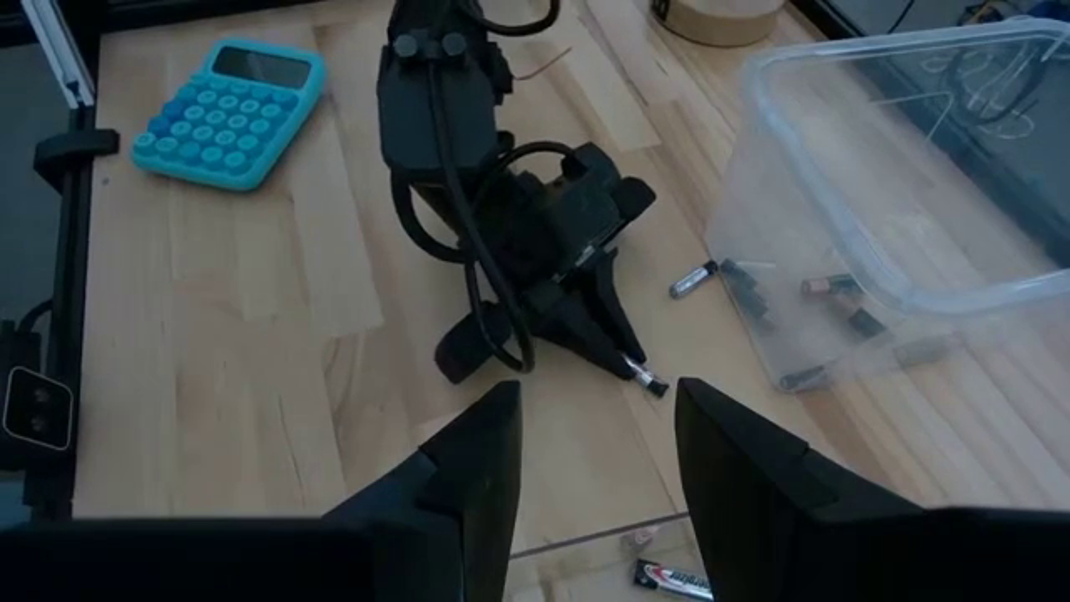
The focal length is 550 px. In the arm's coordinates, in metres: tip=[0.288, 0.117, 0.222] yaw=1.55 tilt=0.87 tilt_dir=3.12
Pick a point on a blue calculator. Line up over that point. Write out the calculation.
Blue calculator: at (213, 142)
Going straight down, the gripper lands at: (555, 535)
Error right in the picture ≈ -0.272 m
Error up in the picture ≈ 0.282 m
Picture right, in the arm's axes = (cos(yaw), sin(yaw)) = (cos(1.55), sin(1.55)) = (0.021, 1.000)
Picture up, in the arm's axes = (-sin(yaw), cos(yaw)) = (-1.000, 0.021)
Move = error right · picture right + error up · picture up = -0.272 · (0.021, 1.000) + 0.282 · (-1.000, 0.021) = (-0.288, -0.266) m
Goal = tip + move = (0.288, 0.117) + (-0.288, -0.266) = (0.000, -0.149) m
Length of the move = √((-0.288)² + (-0.266)²) = 0.392 m
Lined up already (within 0.02 m)? 0.392 ≥ 0.02, so no
